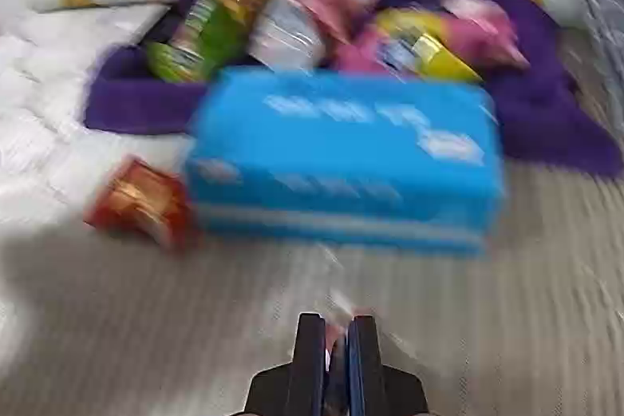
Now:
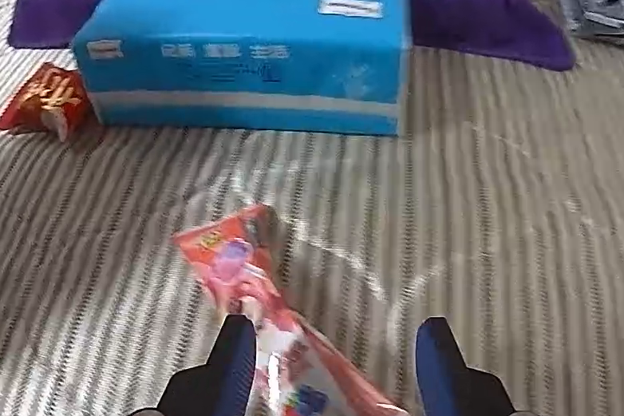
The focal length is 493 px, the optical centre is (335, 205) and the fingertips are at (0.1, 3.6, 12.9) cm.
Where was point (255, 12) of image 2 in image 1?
[361, 146]
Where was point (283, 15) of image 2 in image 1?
[387, 150]
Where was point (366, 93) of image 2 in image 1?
[456, 220]
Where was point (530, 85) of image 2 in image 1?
[589, 198]
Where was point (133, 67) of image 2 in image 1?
[241, 187]
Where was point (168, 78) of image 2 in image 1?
[272, 197]
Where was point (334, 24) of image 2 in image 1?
[437, 164]
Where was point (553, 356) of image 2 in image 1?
out of view
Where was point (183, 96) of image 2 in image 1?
[286, 213]
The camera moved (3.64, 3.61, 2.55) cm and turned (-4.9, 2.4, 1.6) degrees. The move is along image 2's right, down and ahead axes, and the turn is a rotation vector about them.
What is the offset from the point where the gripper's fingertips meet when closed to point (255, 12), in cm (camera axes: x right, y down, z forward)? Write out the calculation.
In image 1: (361, 146)
Lens distortion: too large to triangulate
Depth ≈ 20.0 cm
Right of the camera ≈ -3.5 cm
Down from the camera ≈ -8.3 cm
Offset = (right, down, depth) − fingertips = (-3.5, -8.3, 20.0) − (0.1, 3.6, 12.9) = (-3.6, -11.9, 7.1) cm
If I closed now, would that point be between the fingertips? no
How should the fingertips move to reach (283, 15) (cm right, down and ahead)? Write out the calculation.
In image 1: (387, 150)
Lens distortion: too large to triangulate
Depth ≈ 19.8 cm
Right of the camera ≈ -2.2 cm
Down from the camera ≈ -8.1 cm
Offset = (right, down, depth) − fingertips = (-2.2, -8.1, 19.8) − (0.1, 3.6, 12.9) = (-2.3, -11.7, 6.9) cm
If I closed now, would that point be between the fingertips? no
